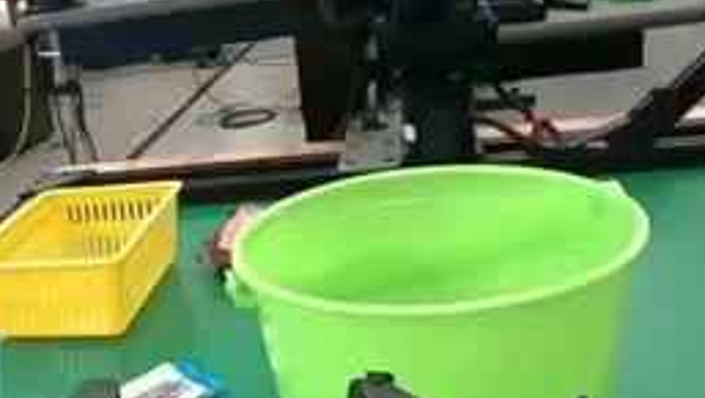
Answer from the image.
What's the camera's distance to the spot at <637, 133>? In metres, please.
0.744 metres
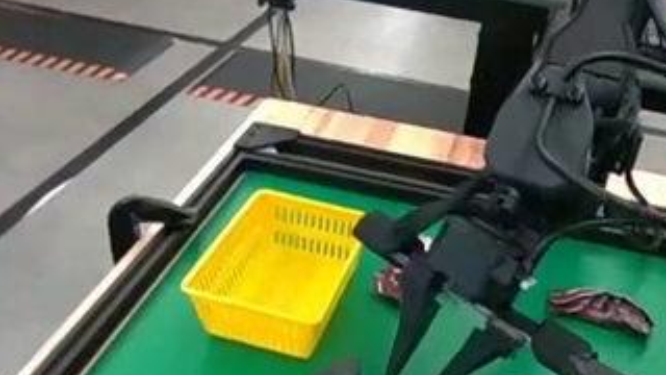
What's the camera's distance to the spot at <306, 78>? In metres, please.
3.010 metres
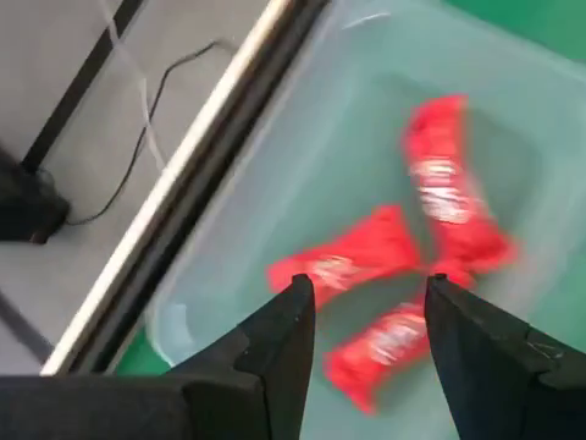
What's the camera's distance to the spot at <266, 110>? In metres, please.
0.220 metres
